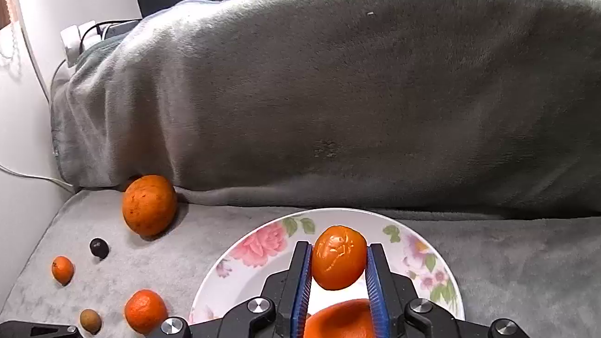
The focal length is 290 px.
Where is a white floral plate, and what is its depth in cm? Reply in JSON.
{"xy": [259, 257], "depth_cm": 20.9}
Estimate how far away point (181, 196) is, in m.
0.318
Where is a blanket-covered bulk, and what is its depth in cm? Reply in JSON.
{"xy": [379, 86], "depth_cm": 18.1}
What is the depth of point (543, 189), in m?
0.189
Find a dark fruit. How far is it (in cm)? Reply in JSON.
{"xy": [99, 247], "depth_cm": 25.0}
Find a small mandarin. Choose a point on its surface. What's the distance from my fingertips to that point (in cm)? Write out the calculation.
Where the fingertips would meet: pixel (337, 257), depth: about 12.9 cm
Small mandarin: pixel (339, 263), depth: about 11.4 cm
Ahead = object depth - fingertip depth = 11.4 - 12.9 = -1.5 cm
Right of the fingertips: about 0.1 cm
Down from the fingertips: about -0.2 cm
Straight-line distance = sqrt(ahead^2 + right^2 + down^2) = sqrt((-1.5)^2 + 0.1^2 + (-0.2)^2) = 1.5 cm
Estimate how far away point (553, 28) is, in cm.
11.7
